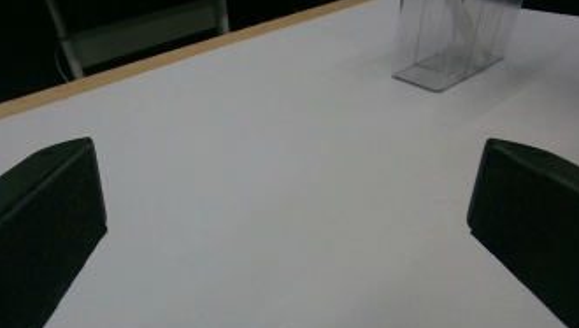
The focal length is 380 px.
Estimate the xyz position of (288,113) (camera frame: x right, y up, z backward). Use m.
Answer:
(-0.002, 0.049, -0.374)

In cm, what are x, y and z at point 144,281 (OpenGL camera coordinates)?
(-8.6, -7.0, -21.8)

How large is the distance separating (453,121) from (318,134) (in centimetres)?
11.9

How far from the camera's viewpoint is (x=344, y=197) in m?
0.273

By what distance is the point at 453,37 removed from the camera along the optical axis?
14.35 inches

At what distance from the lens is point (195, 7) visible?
71.39 inches

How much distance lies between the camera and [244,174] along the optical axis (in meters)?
0.298

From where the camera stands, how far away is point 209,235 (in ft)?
0.808

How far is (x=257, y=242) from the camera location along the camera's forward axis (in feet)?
0.790

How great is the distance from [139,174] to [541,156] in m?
0.282

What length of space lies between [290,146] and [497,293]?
0.595ft

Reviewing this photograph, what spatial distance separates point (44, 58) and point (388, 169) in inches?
75.21

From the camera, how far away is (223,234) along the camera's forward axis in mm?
248

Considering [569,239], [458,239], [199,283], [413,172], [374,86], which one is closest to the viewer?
[569,239]

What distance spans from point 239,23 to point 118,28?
2.535ft

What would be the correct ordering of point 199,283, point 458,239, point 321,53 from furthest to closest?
point 321,53
point 458,239
point 199,283

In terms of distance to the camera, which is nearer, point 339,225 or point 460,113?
point 339,225

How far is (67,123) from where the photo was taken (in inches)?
14.69

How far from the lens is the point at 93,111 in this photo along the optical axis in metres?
0.395

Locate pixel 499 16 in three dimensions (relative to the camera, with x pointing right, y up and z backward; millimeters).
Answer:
(204, 144, -390)

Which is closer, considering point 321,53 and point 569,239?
point 569,239

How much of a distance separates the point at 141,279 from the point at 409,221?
0.171 m

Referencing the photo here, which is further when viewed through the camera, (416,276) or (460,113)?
(460,113)
